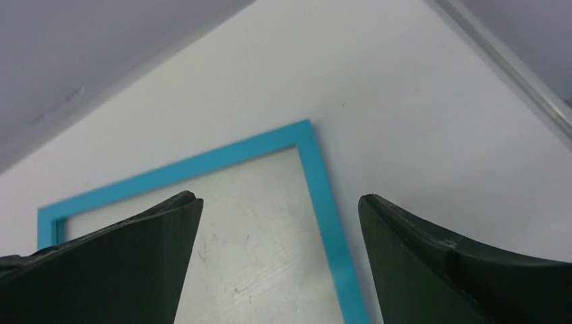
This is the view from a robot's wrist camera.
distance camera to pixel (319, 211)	28 centimetres.
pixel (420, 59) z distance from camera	30 centimetres.
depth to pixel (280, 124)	32 centimetres.
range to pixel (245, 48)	36 centimetres.
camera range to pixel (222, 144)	33 centimetres.
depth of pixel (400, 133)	29 centimetres.
